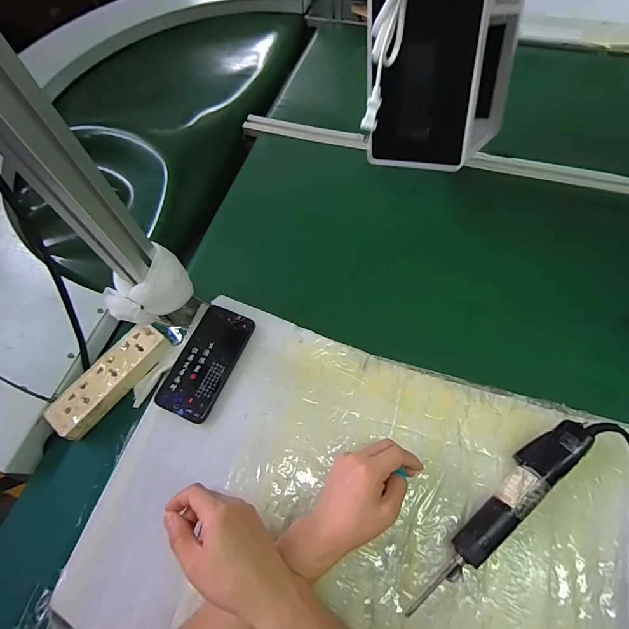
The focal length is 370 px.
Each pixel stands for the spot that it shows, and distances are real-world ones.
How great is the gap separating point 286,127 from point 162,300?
0.47 m

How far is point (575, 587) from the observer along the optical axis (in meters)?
0.38

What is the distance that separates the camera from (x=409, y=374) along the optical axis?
0.49 meters

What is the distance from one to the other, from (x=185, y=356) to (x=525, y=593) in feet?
1.57

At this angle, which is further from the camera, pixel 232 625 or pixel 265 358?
pixel 265 358

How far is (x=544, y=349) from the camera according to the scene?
66.6 centimetres

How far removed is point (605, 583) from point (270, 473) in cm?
37.5

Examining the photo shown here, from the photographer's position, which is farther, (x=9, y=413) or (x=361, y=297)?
(x=361, y=297)

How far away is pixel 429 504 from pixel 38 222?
74.6 centimetres

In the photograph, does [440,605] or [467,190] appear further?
[467,190]

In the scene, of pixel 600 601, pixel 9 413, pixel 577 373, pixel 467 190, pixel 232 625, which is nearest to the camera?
pixel 232 625

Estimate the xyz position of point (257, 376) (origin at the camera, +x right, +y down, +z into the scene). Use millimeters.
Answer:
(-78, 84, 500)

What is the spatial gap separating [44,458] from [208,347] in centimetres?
25.4

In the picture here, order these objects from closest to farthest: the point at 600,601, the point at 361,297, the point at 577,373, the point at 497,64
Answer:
the point at 600,601 → the point at 497,64 → the point at 577,373 → the point at 361,297

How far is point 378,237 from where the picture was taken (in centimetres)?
81.4

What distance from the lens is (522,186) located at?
26.76 inches

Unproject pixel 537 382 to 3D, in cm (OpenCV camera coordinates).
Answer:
(40.8, 12.4, 67.0)

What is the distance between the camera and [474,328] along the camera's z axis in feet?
2.48

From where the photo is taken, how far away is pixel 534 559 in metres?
0.39

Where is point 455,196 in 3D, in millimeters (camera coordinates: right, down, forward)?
(289, -243, 750)

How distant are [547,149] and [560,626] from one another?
114.1cm

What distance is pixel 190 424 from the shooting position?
471 millimetres

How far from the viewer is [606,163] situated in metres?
1.00
